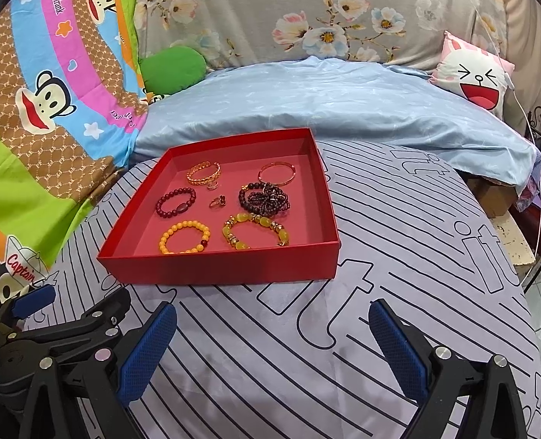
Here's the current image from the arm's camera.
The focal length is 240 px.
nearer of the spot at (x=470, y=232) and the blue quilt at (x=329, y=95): The spot at (x=470, y=232)
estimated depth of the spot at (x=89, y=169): 432 millimeters
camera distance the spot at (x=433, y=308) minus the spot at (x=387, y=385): 36 millimeters
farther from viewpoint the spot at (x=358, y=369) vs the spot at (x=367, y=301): The spot at (x=367, y=301)
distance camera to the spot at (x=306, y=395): 138 millimeters
